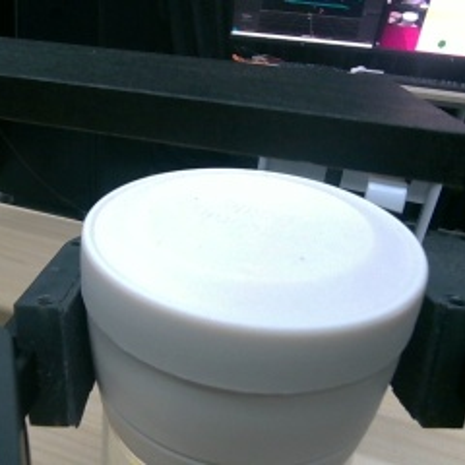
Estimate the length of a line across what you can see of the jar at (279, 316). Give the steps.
True size: about 5.1 cm
Opposite edges: (88, 316), (417, 316)
Size in pixels = 417 - 88 = 329 px
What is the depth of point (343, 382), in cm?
5.9
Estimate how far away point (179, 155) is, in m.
2.24
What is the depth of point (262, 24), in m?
1.64
